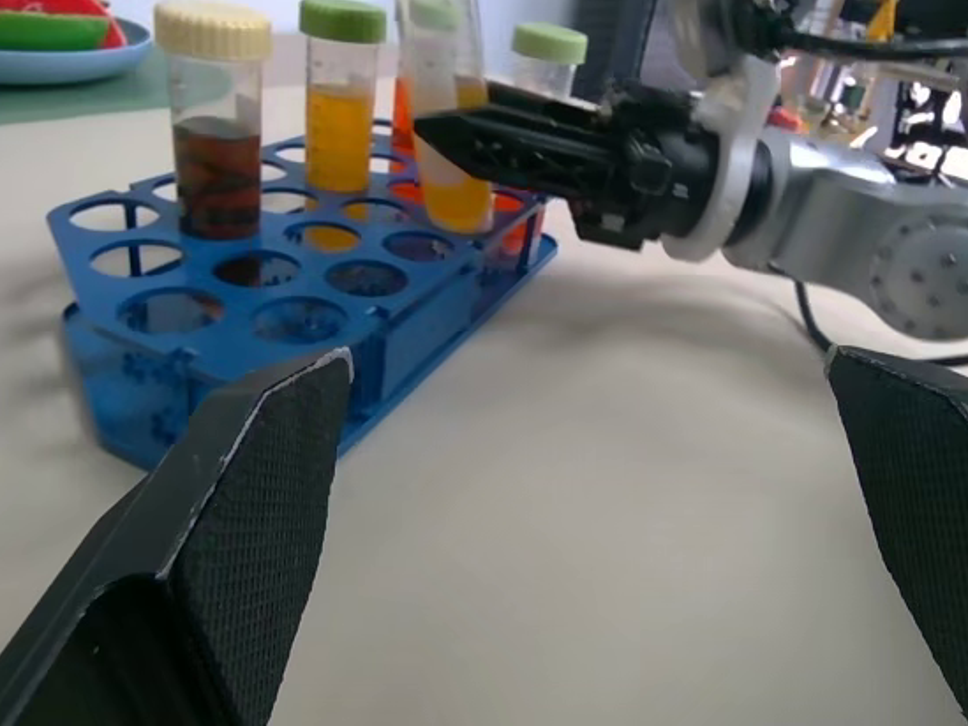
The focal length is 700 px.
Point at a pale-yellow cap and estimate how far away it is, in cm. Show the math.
Pixel: (215, 30)
Edge pixels: (156, 30), (270, 30)
Apparent span = 270 - 156 = 114 px
True span: about 3.3 cm
Distance from the camera = focal length * true span / apparent span = 700 * 3.3 / 114 = 20.3 cm
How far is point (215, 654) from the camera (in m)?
0.061
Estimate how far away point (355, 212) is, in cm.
29.6
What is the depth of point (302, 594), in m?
0.081
